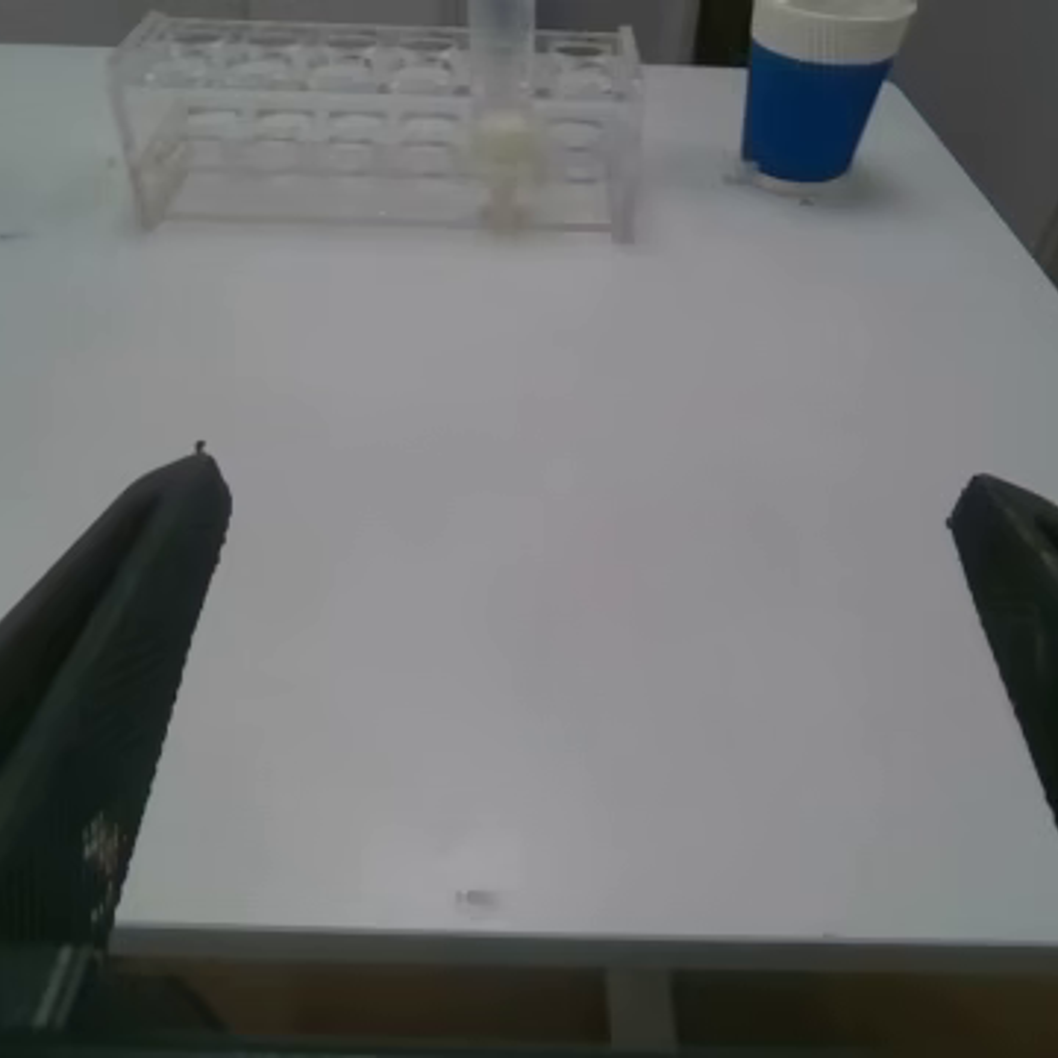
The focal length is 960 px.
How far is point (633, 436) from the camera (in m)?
0.36
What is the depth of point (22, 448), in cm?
34.2
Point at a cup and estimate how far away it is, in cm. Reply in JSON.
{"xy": [827, 42], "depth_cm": 44.7}
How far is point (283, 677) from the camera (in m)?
0.27
